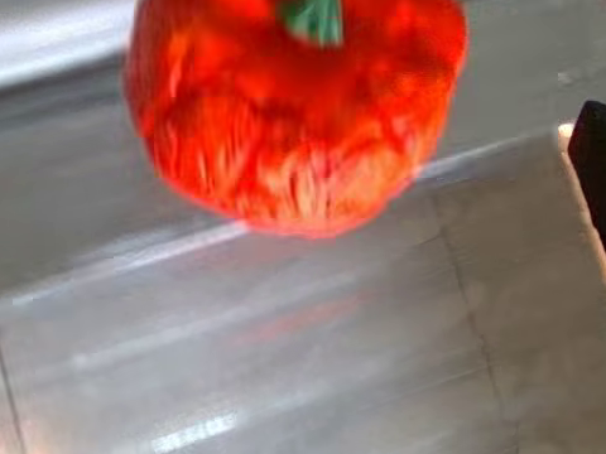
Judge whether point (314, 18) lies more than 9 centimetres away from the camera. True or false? true
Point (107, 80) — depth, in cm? 24.8 centimetres
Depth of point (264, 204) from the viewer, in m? 0.172 metres
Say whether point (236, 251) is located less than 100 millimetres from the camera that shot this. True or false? false
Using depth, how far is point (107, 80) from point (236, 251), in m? 0.067 metres
